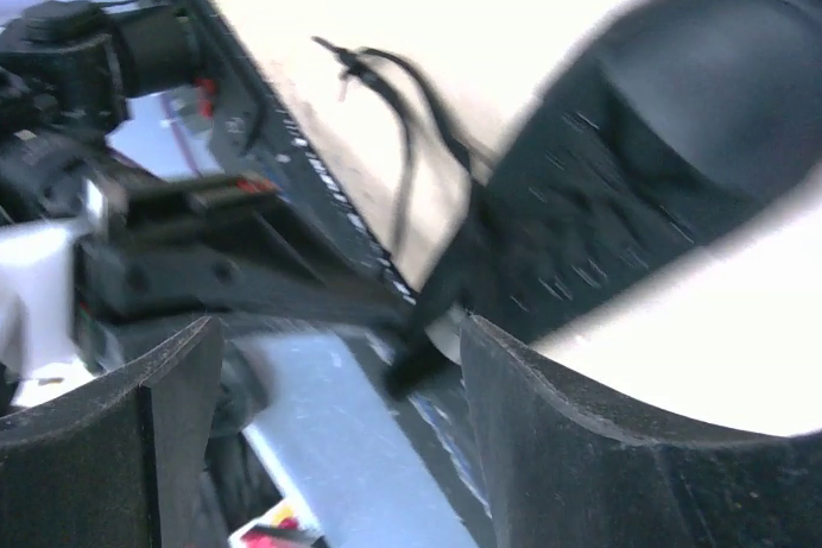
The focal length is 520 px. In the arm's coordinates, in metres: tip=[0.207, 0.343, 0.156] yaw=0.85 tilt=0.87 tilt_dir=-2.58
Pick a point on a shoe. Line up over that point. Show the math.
Shoe: pixel (683, 125)
Going straight down, the gripper lands at: (534, 202)
Gap right in the image: about 0.039 m
Gap up in the image: about 0.044 m
Image right, in the arm's axes = (cos(yaw), sin(yaw)) = (cos(0.85), sin(0.85)) = (0.660, 0.751)
Image up, in the arm's axes = (-sin(yaw), cos(yaw)) = (-0.751, 0.660)
Move = gap right * image right + gap up * image up = 0.039 * (0.660, 0.751) + 0.044 * (-0.751, 0.660) = (-0.007, 0.058) m
New position = tip + move = (0.207, 0.343) + (-0.007, 0.058) = (0.200, 0.401) m
Length of the move = sqrt((-0.007)^2 + 0.058^2) = 0.058 m
Lined up to begin with (within 0.02 m)? 0.058 >= 0.02, so no
